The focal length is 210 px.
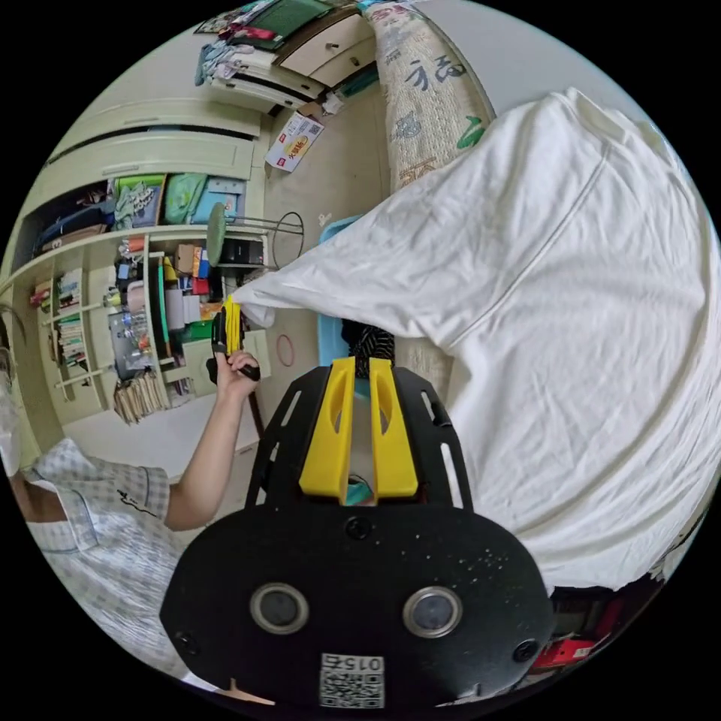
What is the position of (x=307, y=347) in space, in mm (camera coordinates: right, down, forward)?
(-390, -138, 1454)

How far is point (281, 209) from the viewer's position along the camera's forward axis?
1.278 m

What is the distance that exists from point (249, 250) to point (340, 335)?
4.088 ft

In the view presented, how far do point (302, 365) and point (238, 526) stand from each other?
1576 mm

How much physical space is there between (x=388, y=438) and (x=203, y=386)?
1947 millimetres

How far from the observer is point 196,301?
1511 mm

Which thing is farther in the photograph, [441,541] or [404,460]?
[404,460]

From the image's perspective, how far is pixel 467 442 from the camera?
250 mm

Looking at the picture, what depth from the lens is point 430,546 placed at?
0.132ft

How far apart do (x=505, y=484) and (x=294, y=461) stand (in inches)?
11.71

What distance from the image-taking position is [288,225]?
1259 millimetres

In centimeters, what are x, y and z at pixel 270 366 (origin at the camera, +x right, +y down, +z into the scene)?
(-89.4, -0.1, 193.9)

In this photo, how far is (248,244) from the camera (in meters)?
1.392

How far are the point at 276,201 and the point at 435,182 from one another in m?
1.718

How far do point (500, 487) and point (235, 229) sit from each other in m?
2.105

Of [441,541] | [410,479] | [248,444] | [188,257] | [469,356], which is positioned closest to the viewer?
[441,541]

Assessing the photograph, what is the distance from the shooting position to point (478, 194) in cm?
18.2

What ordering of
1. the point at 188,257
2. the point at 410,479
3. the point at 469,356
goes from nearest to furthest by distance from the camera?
the point at 410,479 → the point at 469,356 → the point at 188,257

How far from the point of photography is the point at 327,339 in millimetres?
884

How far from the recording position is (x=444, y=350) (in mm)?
253

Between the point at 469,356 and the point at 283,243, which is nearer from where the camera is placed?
the point at 469,356

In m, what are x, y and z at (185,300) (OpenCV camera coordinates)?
(-1.570, -0.591, 1.435)

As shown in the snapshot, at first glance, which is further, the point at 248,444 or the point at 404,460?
the point at 248,444
